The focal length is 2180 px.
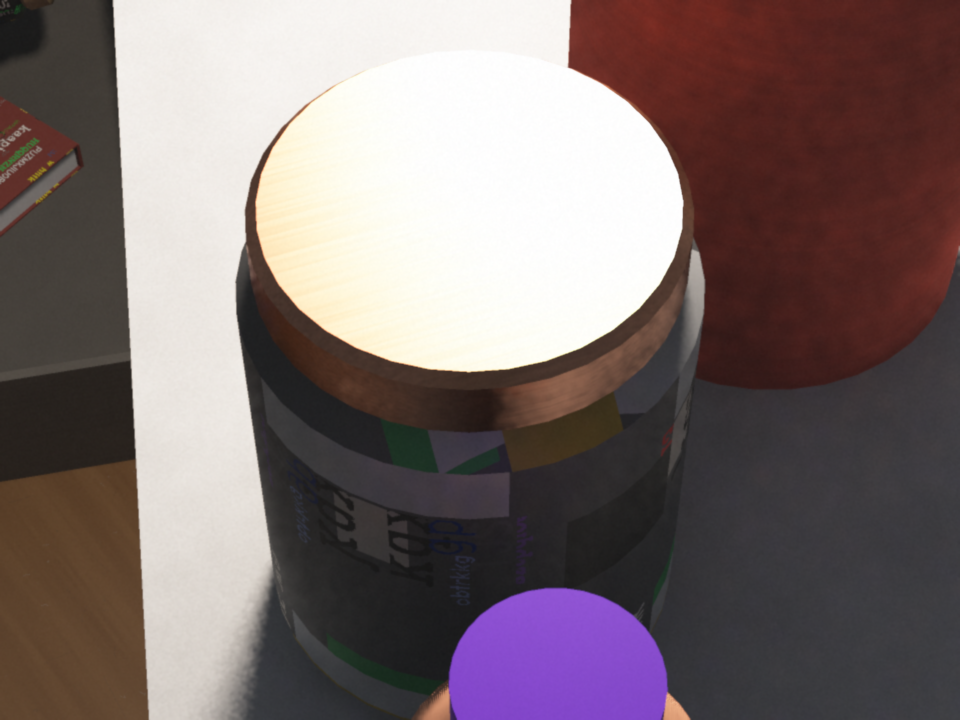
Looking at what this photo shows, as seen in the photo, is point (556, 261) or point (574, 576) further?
point (574, 576)

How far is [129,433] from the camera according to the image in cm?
101.5

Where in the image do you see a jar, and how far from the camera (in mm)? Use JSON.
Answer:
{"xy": [465, 356], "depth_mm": 328}

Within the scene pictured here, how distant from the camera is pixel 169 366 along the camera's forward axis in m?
0.465

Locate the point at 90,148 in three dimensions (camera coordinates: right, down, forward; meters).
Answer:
(-0.205, -0.111, 1.149)

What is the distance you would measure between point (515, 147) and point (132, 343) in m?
0.143

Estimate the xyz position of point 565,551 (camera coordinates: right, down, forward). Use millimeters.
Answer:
(14, 32, 363)

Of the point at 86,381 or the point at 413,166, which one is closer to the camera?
the point at 413,166

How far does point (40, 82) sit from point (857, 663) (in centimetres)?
84.5

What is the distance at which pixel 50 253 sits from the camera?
1106mm

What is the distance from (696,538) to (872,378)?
0.057m

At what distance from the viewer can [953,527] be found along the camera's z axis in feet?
1.444

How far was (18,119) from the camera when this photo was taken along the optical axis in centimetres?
113.8

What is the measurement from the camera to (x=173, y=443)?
1.486 feet

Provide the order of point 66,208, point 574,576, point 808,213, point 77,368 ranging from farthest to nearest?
point 66,208
point 77,368
point 808,213
point 574,576

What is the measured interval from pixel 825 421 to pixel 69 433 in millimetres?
609

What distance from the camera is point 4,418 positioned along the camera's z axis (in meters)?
0.987

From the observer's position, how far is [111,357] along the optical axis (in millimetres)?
974
